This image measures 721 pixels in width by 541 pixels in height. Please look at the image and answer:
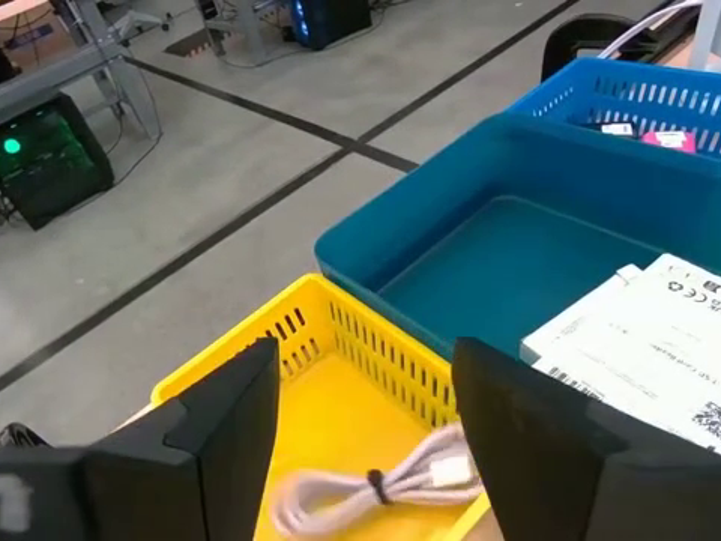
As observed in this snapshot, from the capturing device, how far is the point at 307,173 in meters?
2.063

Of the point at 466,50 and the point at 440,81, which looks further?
the point at 466,50

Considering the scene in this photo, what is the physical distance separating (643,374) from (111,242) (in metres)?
2.140

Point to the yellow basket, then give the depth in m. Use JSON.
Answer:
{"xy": [292, 353], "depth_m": 0.286}

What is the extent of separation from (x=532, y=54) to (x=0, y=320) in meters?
2.642

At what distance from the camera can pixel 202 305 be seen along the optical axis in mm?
1609

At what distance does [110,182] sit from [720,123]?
253.5 centimetres

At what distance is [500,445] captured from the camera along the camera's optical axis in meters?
0.086

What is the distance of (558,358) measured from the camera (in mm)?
236

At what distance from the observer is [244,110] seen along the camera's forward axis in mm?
2660

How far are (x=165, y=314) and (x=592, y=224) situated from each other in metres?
1.527

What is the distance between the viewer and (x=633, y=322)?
0.243 meters

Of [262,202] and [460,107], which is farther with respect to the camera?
[460,107]

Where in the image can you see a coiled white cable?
[389, 483]

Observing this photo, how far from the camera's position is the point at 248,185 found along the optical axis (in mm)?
2092

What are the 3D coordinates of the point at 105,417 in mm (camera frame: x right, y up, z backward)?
(-747, -430, -1365)

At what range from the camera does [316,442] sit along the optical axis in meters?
0.263

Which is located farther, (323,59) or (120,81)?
(323,59)

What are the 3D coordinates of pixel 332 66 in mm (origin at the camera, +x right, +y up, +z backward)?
(-167, 1186, -2840)
